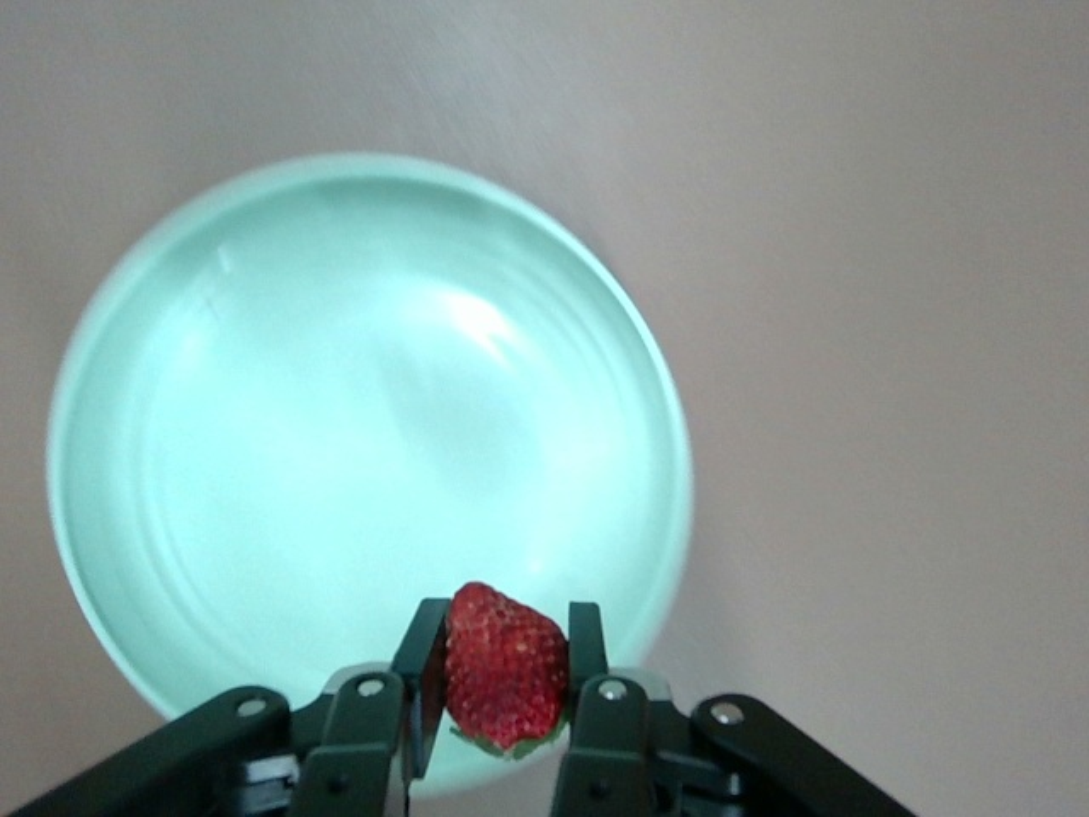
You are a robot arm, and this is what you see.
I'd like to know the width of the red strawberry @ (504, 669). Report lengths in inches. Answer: ~1.0 inches
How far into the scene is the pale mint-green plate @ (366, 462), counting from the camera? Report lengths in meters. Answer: ~0.225 meters
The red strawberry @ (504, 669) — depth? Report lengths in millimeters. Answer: ~130 millimeters
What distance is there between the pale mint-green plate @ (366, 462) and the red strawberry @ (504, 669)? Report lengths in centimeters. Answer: ~11.5 centimeters
